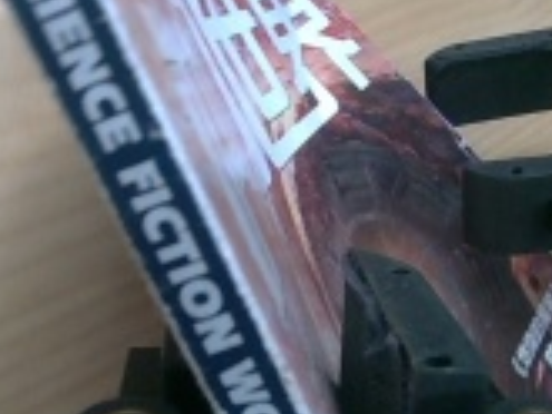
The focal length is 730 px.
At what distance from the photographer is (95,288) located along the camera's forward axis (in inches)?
6.65

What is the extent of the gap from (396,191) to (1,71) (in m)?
0.108

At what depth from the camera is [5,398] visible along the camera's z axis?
14.3 cm

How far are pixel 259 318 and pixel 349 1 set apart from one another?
0.264m

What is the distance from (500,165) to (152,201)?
0.434 ft

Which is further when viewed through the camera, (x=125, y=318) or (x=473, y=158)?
(x=473, y=158)

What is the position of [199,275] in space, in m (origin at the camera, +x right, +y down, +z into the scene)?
(-0.007, 0.006, 0.061)

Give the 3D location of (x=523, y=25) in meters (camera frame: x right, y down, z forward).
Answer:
(0.123, -0.090, 0.384)

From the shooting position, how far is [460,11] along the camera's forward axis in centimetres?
35.6

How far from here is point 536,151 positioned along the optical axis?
0.321 m

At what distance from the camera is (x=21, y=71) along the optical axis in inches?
7.65

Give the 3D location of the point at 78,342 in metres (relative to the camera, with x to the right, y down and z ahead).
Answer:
(-0.045, 0.031, 0.159)

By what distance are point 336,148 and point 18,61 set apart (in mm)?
90

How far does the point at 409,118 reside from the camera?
207 millimetres

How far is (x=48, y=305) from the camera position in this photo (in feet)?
0.526

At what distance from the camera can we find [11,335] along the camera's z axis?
152 millimetres

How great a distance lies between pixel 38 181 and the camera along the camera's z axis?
0.582ft
